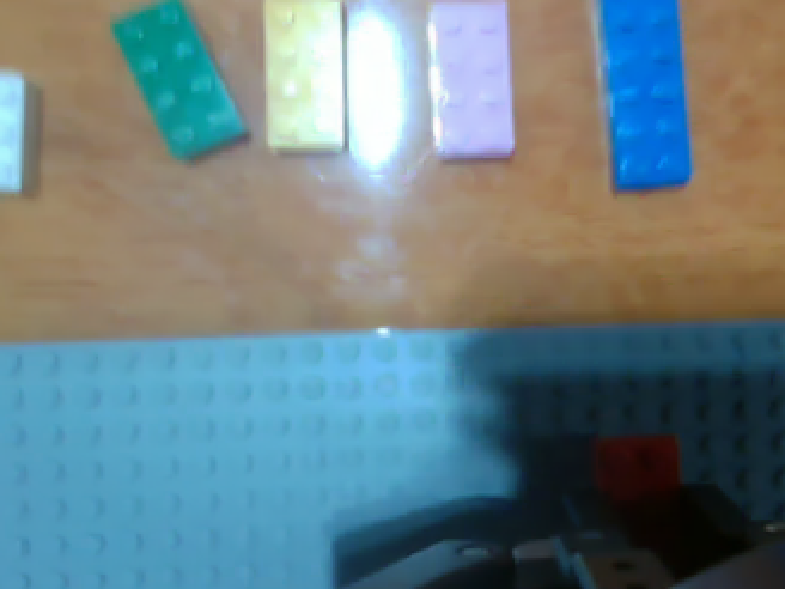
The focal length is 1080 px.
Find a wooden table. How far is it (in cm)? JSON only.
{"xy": [398, 283], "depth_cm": 23.8}
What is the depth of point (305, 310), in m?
0.237
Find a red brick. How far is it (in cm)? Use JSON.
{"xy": [640, 463], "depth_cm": 19.5}
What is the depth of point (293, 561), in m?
0.235
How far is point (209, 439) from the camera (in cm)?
23.5
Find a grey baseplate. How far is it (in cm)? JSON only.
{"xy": [39, 480], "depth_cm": 23.3}
